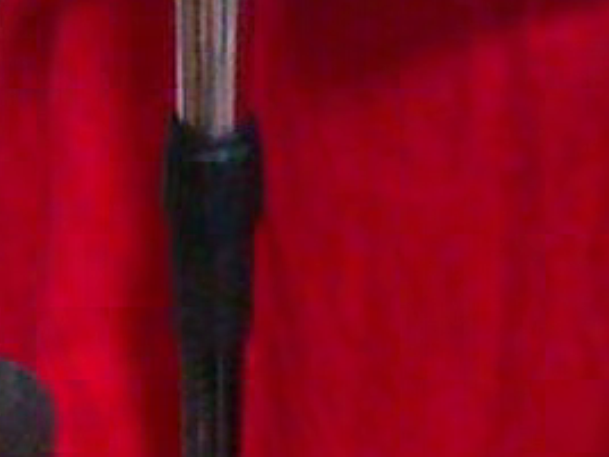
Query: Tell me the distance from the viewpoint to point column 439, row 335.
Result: 32.0cm
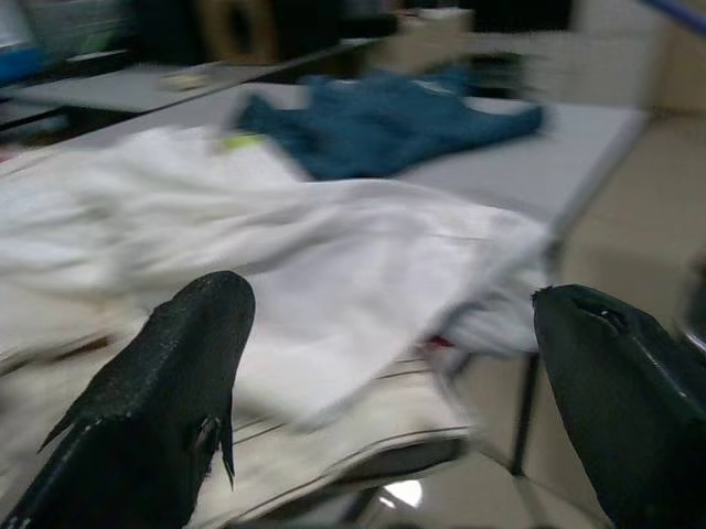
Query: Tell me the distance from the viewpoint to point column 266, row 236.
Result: 23.7cm
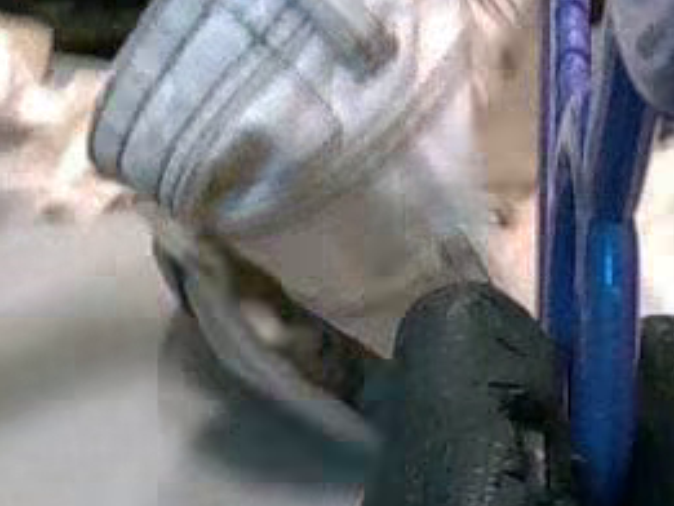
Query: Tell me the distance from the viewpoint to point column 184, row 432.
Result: 47.7cm
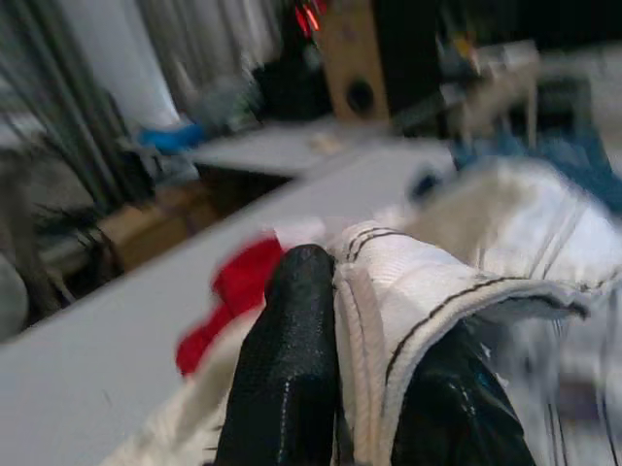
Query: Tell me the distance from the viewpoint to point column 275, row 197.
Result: 86.4cm
